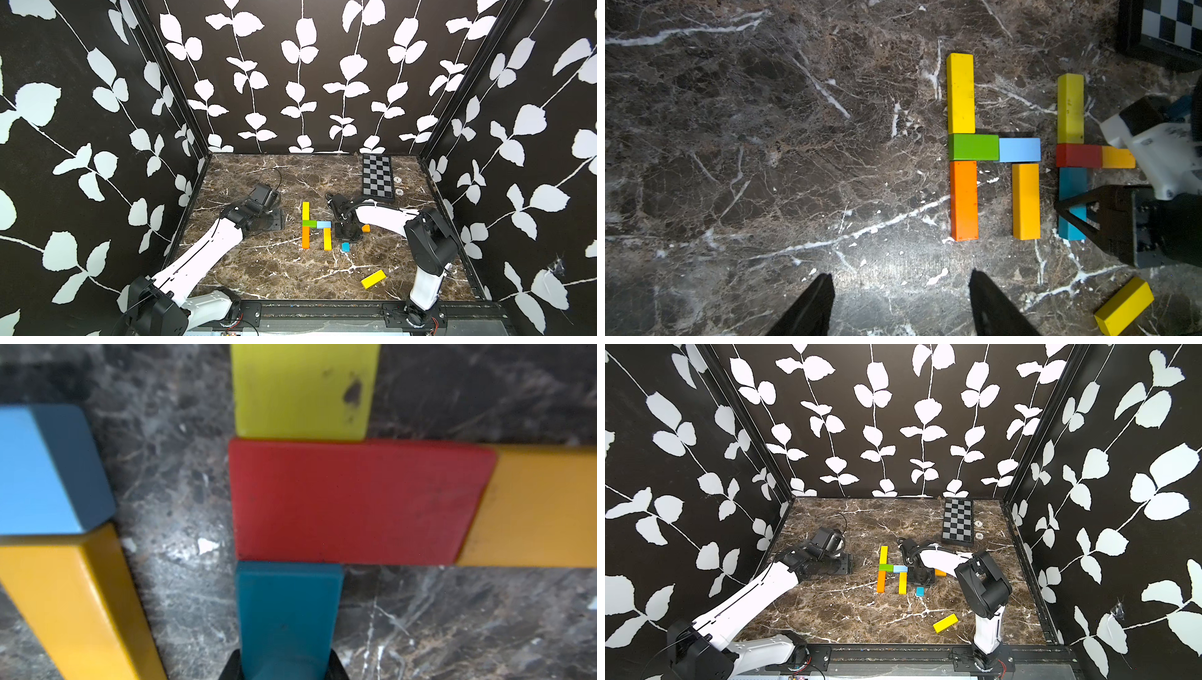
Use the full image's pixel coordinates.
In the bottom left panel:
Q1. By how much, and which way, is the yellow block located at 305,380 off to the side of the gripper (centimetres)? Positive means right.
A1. 0.4

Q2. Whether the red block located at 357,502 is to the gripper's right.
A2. Yes

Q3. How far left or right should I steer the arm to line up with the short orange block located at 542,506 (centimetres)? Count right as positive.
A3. 6.5

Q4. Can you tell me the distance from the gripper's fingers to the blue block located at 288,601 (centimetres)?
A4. 4.2

